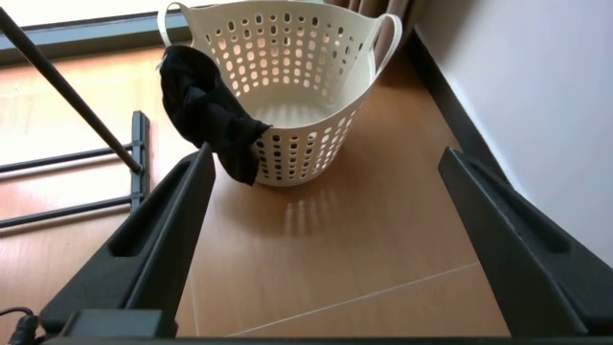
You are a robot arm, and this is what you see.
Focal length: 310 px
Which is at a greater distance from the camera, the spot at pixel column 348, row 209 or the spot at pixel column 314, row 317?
Comparing the spot at pixel column 314, row 317 and the spot at pixel column 348, row 209, the more distant object is the spot at pixel column 348, row 209.
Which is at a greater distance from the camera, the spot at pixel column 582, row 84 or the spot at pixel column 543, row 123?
Comparing the spot at pixel column 543, row 123 and the spot at pixel column 582, row 84, the more distant object is the spot at pixel column 543, row 123.
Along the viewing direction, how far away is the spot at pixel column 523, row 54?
Seen from the camera, the spot at pixel column 523, row 54 lies at a depth of 69.8 cm.
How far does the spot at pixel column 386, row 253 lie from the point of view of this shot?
The estimated depth of the spot at pixel column 386, row 253 from the camera is 70.8 cm.
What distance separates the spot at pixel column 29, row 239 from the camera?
Measured from the camera, the spot at pixel column 29, row 239 is 66.9 cm away.
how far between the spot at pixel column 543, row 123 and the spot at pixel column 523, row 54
The actual distance between the spot at pixel column 543, row 123 and the spot at pixel column 523, row 54 is close to 16.3 cm.
